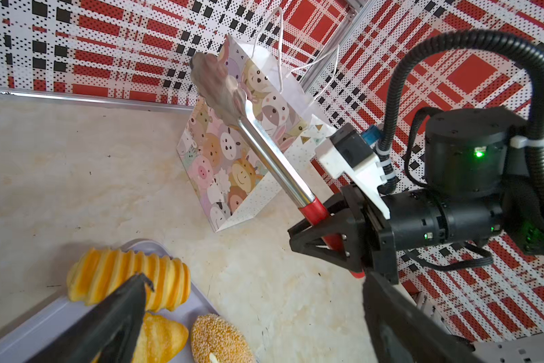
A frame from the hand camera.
How far must I translate sideways so my jaws align with the paper bag at 224,153? Reply in plain English. -> The sideways correction needed to align the end effector with the paper bag at 224,153 is 51mm left.
Robot, how far forward along the approach axis is the paper bag at 224,153 from your fingertips? Reply in plain English. -> Along the tool axis, the paper bag at 224,153 sits beyond the tool tip by 315mm.
